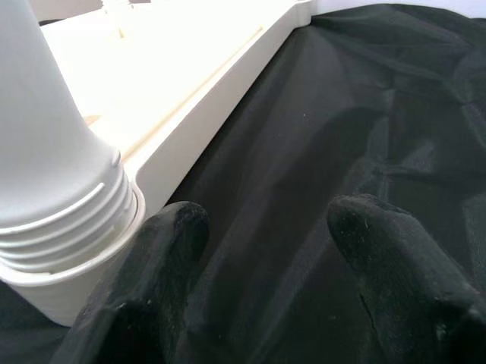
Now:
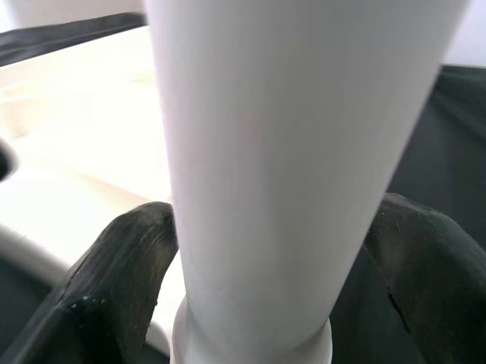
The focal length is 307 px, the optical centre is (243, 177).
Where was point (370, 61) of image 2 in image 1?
out of view
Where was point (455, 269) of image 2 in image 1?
on the gripper
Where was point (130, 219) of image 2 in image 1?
on the gripper
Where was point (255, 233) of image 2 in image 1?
out of view
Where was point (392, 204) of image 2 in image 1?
on the gripper
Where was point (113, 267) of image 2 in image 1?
on the gripper
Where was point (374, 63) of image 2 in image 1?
out of view
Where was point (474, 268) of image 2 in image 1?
on the gripper
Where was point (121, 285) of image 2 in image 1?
on the gripper
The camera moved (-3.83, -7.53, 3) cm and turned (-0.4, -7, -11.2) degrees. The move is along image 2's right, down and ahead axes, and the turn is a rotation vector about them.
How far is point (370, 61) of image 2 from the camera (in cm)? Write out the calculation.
Match in image 1: out of view, so can't triangulate
Estimated depth ≈ 4.0 cm
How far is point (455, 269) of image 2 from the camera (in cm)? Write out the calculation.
Match in image 1: it moves with the camera, so can't triangulate
Estimated depth ≈ 6.0 cm
